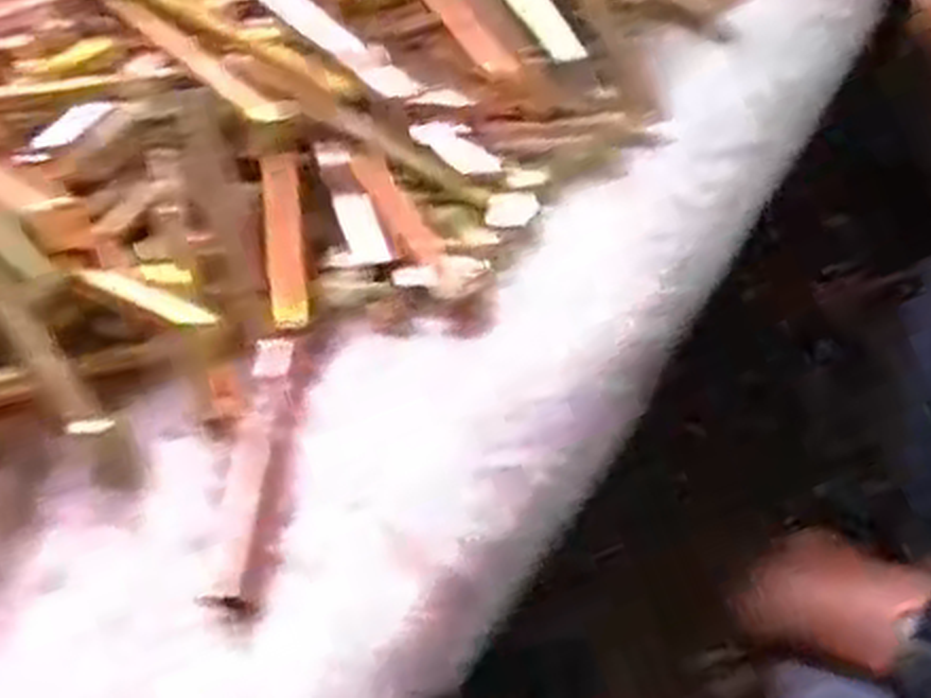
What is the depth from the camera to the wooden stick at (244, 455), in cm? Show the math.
Edges: (279, 335), (223, 607)
Real size across the view ≈ 8.0 cm
Apparent size = sqrt((279 - 223)^2 + (607 - 335)^2) = 278 px
Focal length ≈ 1240 px
Distance = focal length * real size / apparent size = 1240 * 8.0 / 278 = 35.7 cm
